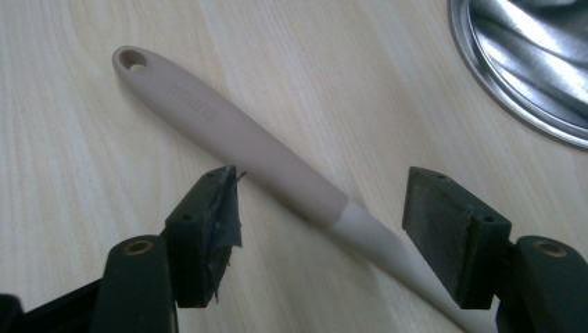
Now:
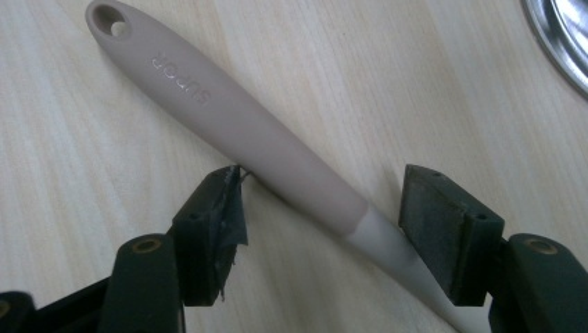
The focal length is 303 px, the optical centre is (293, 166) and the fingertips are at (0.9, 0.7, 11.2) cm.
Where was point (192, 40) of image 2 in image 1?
[198, 76]
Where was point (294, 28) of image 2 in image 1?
[280, 67]
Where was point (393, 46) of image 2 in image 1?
[360, 79]
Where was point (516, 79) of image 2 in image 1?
[459, 103]
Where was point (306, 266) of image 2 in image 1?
[299, 263]
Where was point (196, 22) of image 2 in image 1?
[200, 64]
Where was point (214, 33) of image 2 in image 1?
[215, 72]
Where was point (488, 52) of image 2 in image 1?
[435, 83]
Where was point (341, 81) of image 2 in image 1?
[320, 107]
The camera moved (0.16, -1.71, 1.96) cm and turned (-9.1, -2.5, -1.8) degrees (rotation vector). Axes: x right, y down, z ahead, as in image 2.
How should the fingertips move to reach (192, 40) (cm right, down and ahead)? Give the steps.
In image 1: (198, 76)
Lens distortion: small
Without the rotation = (198, 76) rotated by (9.1, 2.5, 1.8) degrees = (211, 19)
Parallax in y = 19 − 40 = -21 px
Pixels from centre = 19 − 166 = -147 px
Depth = (focal length × move down − pixels from centre × move ahead) ÷ parallax = (303 × (-1.71) − (-147) × 1.96) ÷ (-21) = (-518.13 − (-288.12)) ÷ (-21) = -230.01 ÷ (-21) = 11.0 cm
Right of the camera = (x − centre x) × depth ÷ focal length = (192 − 293) × 11.0 ÷ 303 = -3.7 cm
Down from the camera = (y − centre y) × depth ÷ focal length = (40 − 166) × 11.0 ÷ 303 = -4.6 cm
Offset = (right, down, depth) − fingertips = (-3.7, -4.6, 11.0) − (0.9, 0.7, 11.2) = (-4.6, -5.3, -0.2) cm
Would the fingertips close on that exact spot? no
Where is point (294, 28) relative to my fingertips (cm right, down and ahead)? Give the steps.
In image 1: (280, 67)
Lens distortion: small
Without the rotation = (280, 67) rotated by (9.1, 2.5, 1.8) degrees = (297, 10)
Parallax in y = 10 − 28 = -18 px
Pixels from centre = 10 − 166 = -156 px
Depth = (focal length × move down − pixels from centre × move ahead) ÷ parallax = (303 × (-1.71) − (-156) × 1.96) ÷ (-18) = (-518.13 − (-305.76)) ÷ (-18) = -212.37 ÷ (-18) = 11.8 cm
Right of the camera = (x − centre x) × depth ÷ focal length = (294 − 293) × 11.8 ÷ 303 = 0.0 cm
Down from the camera = (y − centre y) × depth ÷ focal length = (28 − 166) × 11.8 ÷ 303 = -5.4 cm
Offset = (right, down, depth) − fingertips = (0.0, -5.4, 11.8) − (0.9, 0.7, 11.2) = (-0.9, -6.1, 0.6) cm
Would the fingertips close on that exact spot? no
